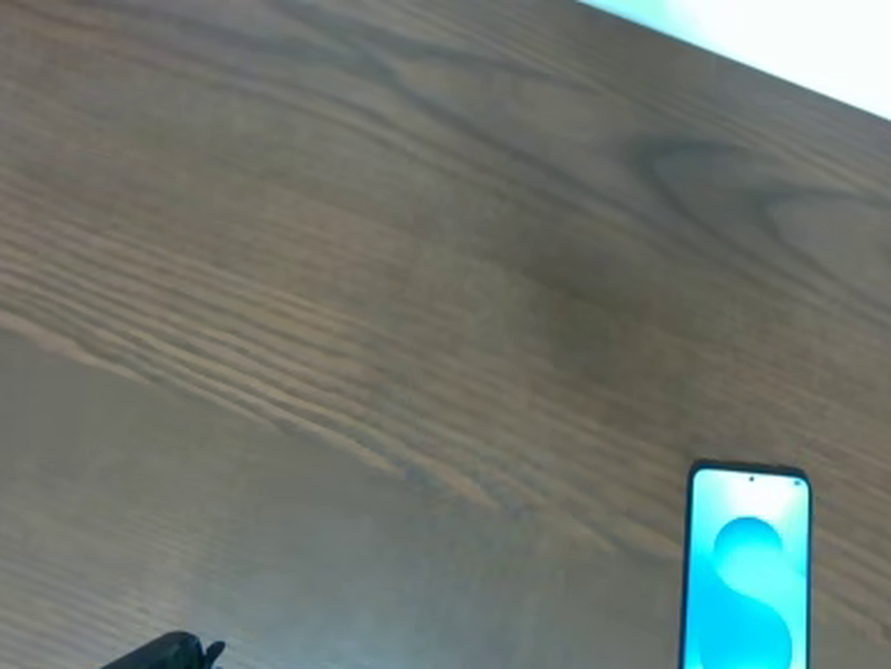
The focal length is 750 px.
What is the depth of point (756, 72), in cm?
52.2
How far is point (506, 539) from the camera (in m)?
0.435
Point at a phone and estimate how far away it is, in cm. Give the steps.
Pixel: (749, 502)
Opposite edges: (682, 602), (808, 609)
Size in the image = √((808 - 682)² + (609 - 602)²) = 126 px
True size ≈ 7.4 cm
Distance from the camera = focal length × true size / size in the image = 750 × 7.4 / 126 = 44.0 cm
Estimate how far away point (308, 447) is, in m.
0.435
